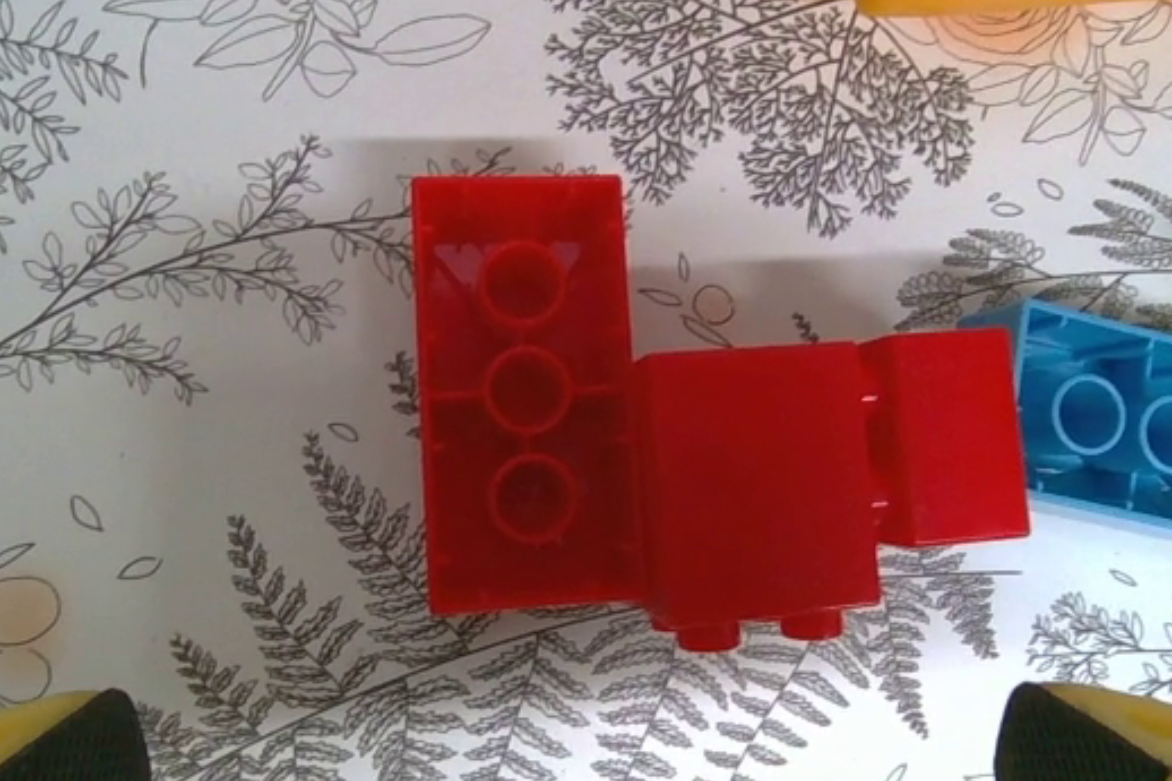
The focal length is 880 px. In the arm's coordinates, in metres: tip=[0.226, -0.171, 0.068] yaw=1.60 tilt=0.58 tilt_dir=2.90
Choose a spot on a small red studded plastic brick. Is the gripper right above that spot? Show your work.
Small red studded plastic brick: pixel (523, 309)
Where the gripper would land: (512, 644)
Gap right in the picture ≈ 0.001 m
Gap up in the picture ≈ 0.053 m
Picture right, in the arm's axes = (cos(yaw), sin(yaw)) = (cos(1.60), sin(1.60)) = (-0.029, 1.000)
Picture up, in the arm's axes = (-sin(yaw), cos(yaw)) = (-1.000, -0.029)
Move = gap right · picture right + gap up · picture up = 0.001 · (-0.029, 1.000) + 0.053 · (-1.000, -0.029) = (-0.053, -0.001) m
New position = tip + move = (0.226, -0.171) + (-0.053, -0.001) = (0.173, -0.172) m
Distance to move = √((-0.053)² + (-0.001)²) = 0.053 m
Lined up (within 0.02 m)? 0.053 ≥ 0.02, so no
